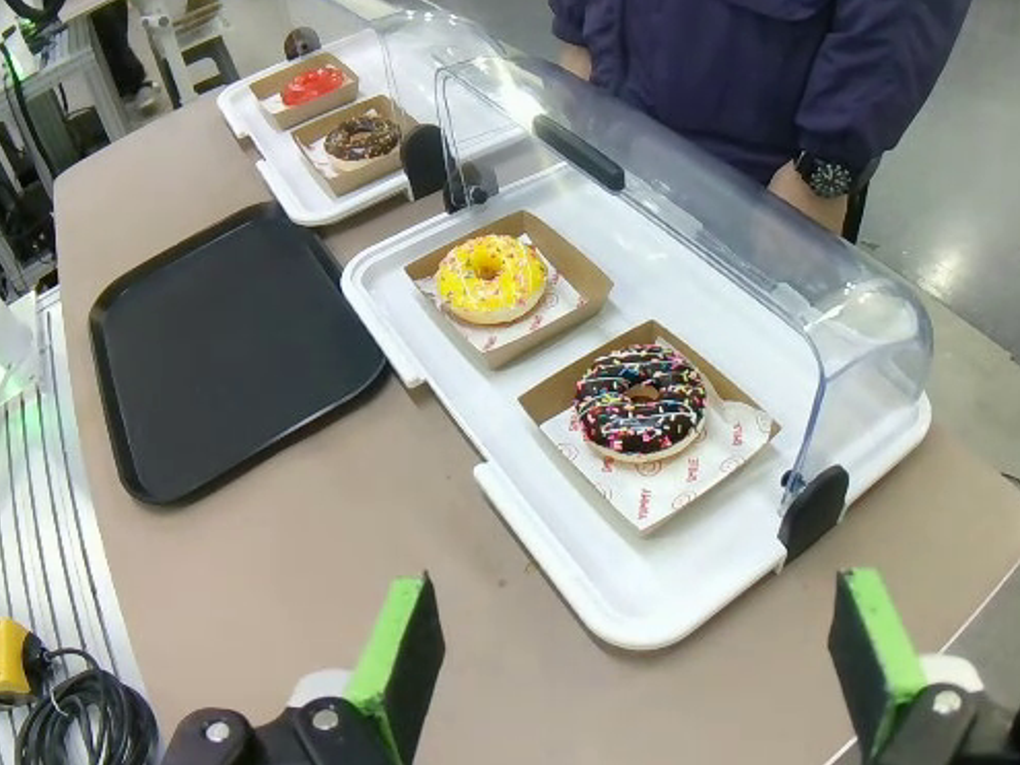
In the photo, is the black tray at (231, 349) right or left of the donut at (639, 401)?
Left
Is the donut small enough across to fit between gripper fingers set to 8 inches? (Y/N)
Y
